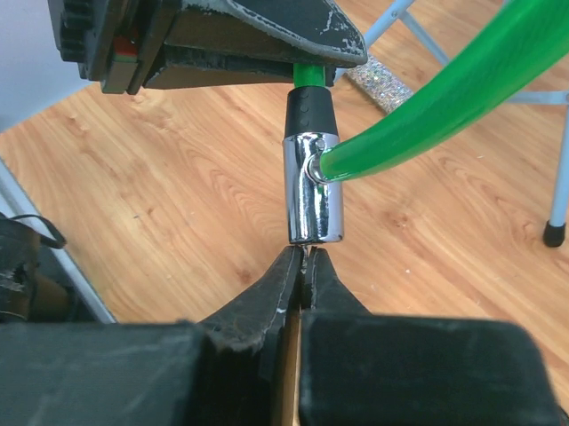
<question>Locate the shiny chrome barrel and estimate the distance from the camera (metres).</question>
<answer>column 314, row 186, 0.125 m</answer>
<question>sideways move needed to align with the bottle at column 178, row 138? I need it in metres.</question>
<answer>I don't see the bottle anywhere in the frame.</answer>
